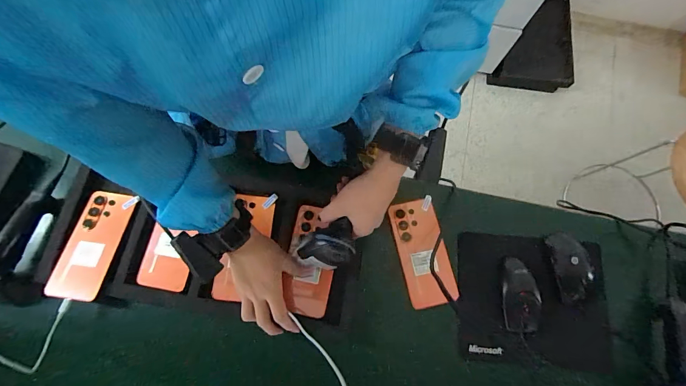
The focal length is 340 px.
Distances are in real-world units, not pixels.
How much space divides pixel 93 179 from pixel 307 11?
0.520 meters

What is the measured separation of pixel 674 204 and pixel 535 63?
0.722 m

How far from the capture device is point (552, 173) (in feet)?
4.340

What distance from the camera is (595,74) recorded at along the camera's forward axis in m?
1.410

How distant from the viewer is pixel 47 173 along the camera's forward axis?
578 mm

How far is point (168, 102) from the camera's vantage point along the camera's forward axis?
0.318 meters

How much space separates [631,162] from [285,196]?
1.421 m

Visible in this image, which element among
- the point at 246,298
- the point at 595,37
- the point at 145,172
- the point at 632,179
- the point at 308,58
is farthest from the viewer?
the point at 595,37

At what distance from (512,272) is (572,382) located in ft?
0.544

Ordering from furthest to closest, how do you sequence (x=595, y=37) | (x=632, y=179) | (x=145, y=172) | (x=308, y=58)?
(x=595, y=37), (x=632, y=179), (x=145, y=172), (x=308, y=58)

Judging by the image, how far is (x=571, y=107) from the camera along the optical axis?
54.52 inches

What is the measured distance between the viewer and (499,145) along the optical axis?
4.465ft

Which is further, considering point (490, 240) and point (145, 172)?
point (490, 240)

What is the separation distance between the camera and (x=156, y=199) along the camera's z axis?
1.228 feet

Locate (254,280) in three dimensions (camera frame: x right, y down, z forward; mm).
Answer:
(-122, 122, 469)

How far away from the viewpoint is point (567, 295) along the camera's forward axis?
0.523 metres

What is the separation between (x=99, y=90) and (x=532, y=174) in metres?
1.400

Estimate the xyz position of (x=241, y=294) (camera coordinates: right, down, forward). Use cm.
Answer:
(-14.3, 14.4, 47.8)

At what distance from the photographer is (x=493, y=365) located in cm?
51.2

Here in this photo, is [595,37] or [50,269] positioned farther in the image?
[595,37]

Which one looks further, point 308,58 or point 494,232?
point 494,232

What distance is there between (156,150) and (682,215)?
1.609 m

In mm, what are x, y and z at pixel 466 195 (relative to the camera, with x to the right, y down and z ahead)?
(212, 5, 580)
